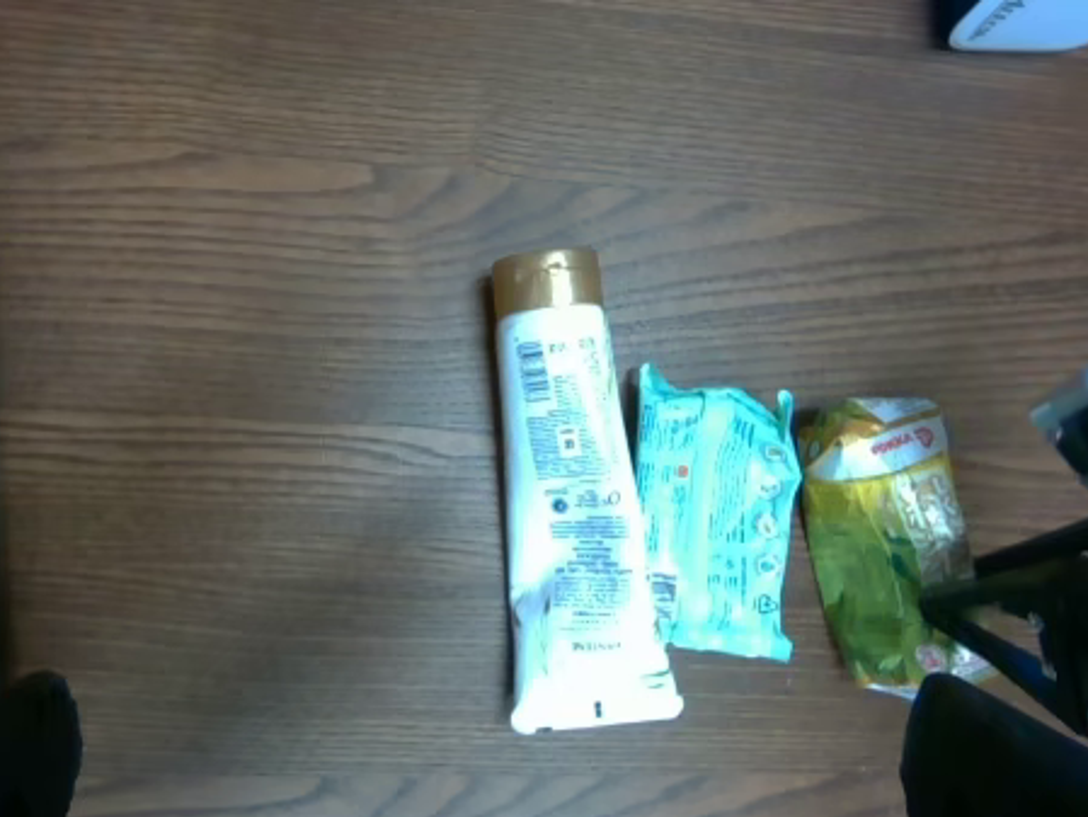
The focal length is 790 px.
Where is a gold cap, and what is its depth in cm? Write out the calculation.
Position in the image: (541, 280)
Edge pixels: (494, 288), (599, 273)
Apparent span = √((599 - 494)² + (288 - 273)²) = 106 px
True span ≈ 4.6 cm
Distance = focal length · true span / apparent span = 790 · 4.6 / 106 = 34.3 cm
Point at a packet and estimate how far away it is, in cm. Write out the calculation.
Position in the image: (713, 444)
Edge pixels: (718, 389), (718, 650)
Apparent span = 650 - 389 = 261 px
True span ≈ 11.9 cm
Distance = focal length · true span / apparent span = 790 · 11.9 / 261 = 36.0 cm
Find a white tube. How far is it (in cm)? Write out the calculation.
Position in the image: (590, 663)
Edge pixels: (549, 253), (598, 724)
Apparent span = √((598 - 549)² + (724 - 253)²) = 474 px
True span ≈ 20.6 cm
Distance = focal length · true span / apparent span = 790 · 20.6 / 474 = 34.3 cm
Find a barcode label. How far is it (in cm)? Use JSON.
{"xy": [531, 352], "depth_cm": 33.2}
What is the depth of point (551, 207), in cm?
37.8
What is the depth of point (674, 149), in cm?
38.7
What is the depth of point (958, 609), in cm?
31.4
